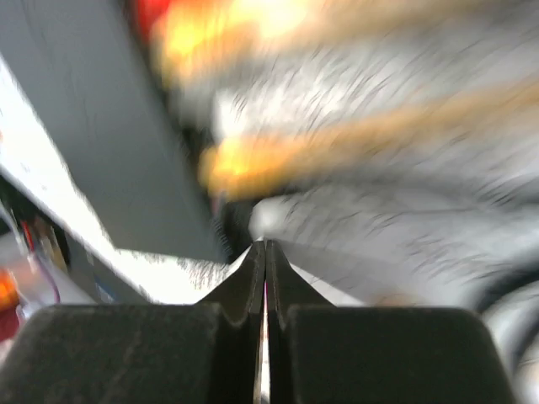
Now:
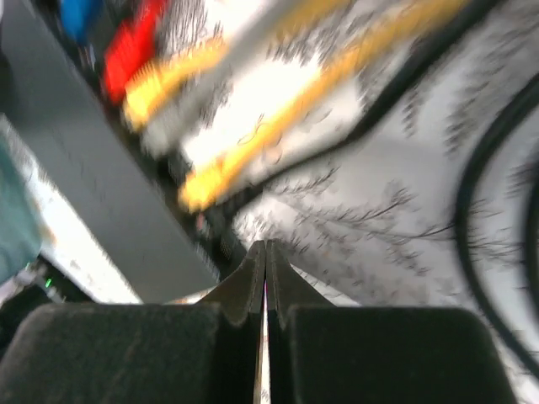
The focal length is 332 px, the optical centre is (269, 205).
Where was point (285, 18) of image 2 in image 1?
out of view
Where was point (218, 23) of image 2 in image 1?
out of view
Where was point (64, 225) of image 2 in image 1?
[15, 126]
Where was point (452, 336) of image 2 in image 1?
on the gripper
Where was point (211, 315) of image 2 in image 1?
on the gripper
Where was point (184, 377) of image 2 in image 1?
on the gripper
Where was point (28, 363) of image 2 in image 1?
on the gripper
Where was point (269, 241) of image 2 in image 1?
on the gripper
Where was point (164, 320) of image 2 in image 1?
on the gripper
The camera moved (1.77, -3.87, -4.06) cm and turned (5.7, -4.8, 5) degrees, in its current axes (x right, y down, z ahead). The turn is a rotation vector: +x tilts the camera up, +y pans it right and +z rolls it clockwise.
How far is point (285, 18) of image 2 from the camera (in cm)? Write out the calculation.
Match in image 1: out of view, so can't triangulate
Depth ≈ 9.9 cm
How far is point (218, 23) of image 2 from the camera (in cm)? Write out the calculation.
Match in image 1: out of view, so can't triangulate
Depth ≈ 11.4 cm
